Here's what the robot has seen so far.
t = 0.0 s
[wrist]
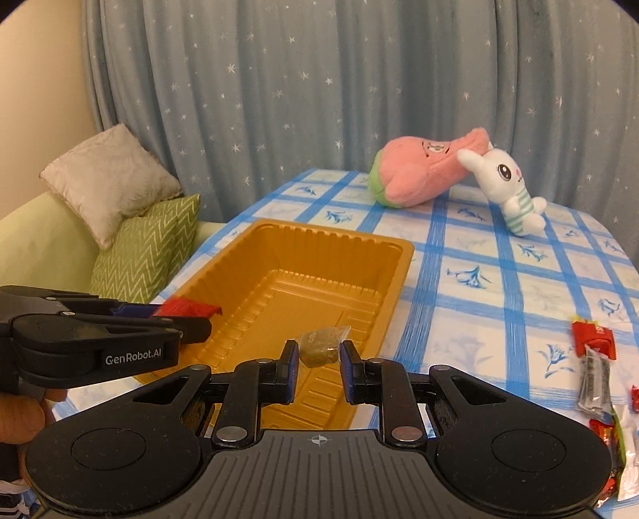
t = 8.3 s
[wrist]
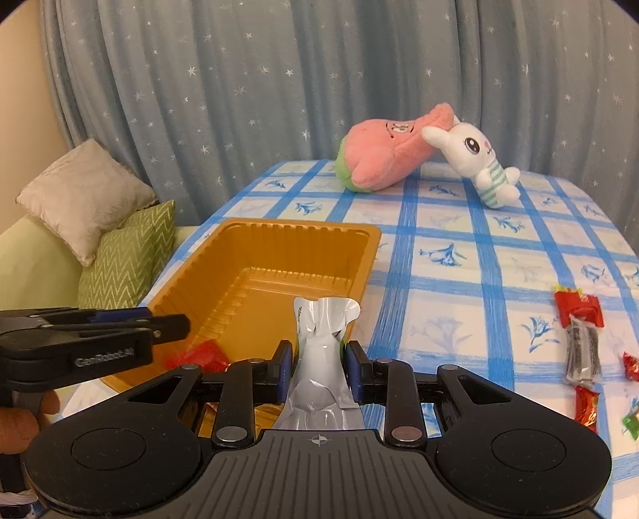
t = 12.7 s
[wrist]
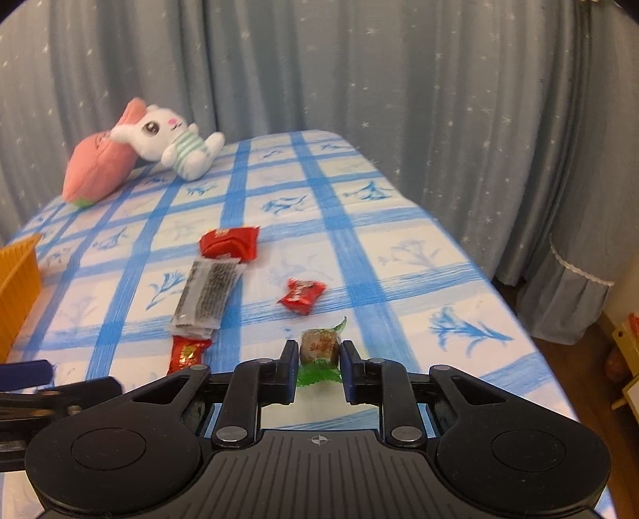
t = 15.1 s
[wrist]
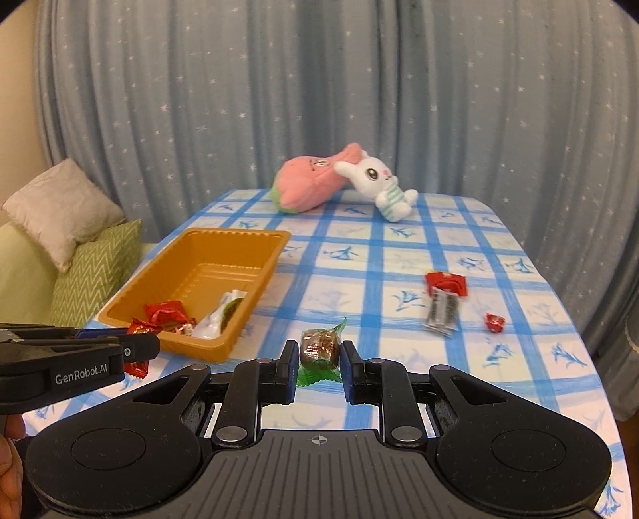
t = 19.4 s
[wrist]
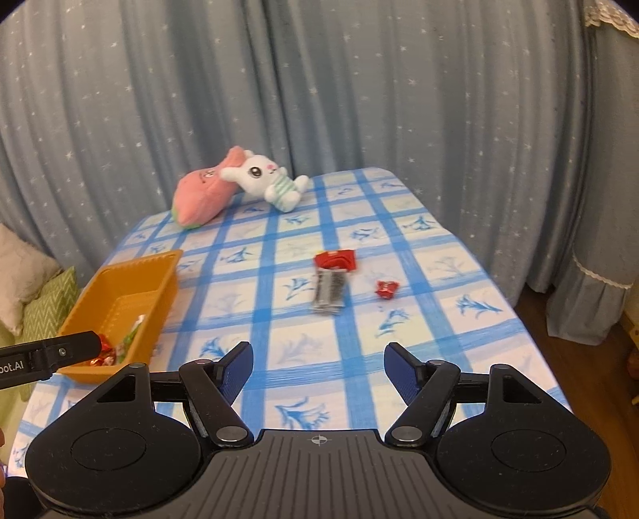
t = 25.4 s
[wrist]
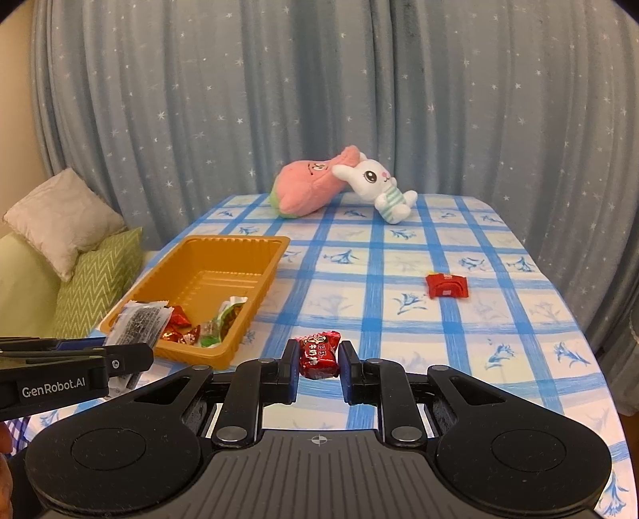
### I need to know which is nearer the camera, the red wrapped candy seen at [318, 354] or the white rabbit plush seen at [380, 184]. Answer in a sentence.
When the red wrapped candy seen at [318, 354] and the white rabbit plush seen at [380, 184] are compared by distance to the camera, the closer is the red wrapped candy.

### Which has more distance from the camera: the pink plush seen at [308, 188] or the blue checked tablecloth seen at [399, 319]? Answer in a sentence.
Of the blue checked tablecloth seen at [399, 319] and the pink plush seen at [308, 188], the camera is farther from the pink plush.

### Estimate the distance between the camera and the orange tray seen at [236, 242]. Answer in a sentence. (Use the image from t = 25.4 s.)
The z-distance from the camera to the orange tray seen at [236, 242] is 51.0 cm.

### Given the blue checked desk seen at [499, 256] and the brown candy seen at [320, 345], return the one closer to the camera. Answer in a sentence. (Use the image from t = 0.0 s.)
Weighing the blue checked desk seen at [499, 256] against the brown candy seen at [320, 345] for camera distance, the nearer is the brown candy.

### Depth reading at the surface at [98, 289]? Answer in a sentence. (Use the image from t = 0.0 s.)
The scene depth at the surface at [98, 289] is 77.2 cm.

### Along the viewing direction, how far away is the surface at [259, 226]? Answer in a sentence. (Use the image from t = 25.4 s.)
The surface at [259, 226] is at a depth of 69.4 cm.

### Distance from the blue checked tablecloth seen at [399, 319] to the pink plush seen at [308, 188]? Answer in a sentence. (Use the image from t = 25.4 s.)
The 3D distance between the pink plush seen at [308, 188] and the blue checked tablecloth seen at [399, 319] comes to 37.6 cm.

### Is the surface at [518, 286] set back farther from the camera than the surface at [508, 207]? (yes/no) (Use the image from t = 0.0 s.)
No

